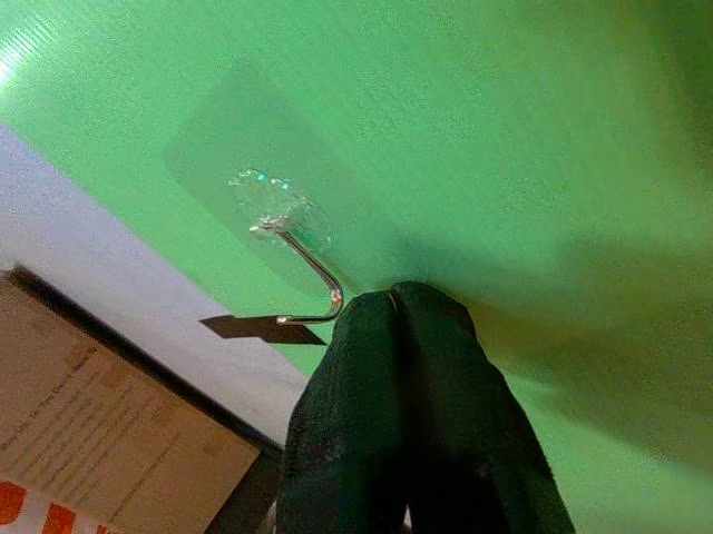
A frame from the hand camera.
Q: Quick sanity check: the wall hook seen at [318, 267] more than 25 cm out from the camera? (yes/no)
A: No.
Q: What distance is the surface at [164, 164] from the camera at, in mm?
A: 114 mm.
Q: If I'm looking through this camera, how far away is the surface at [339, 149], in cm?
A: 7.6 cm.
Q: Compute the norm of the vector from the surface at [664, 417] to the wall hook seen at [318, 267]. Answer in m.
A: 0.079 m.
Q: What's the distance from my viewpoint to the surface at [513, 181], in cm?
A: 6.3 cm.
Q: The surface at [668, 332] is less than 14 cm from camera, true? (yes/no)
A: Yes.
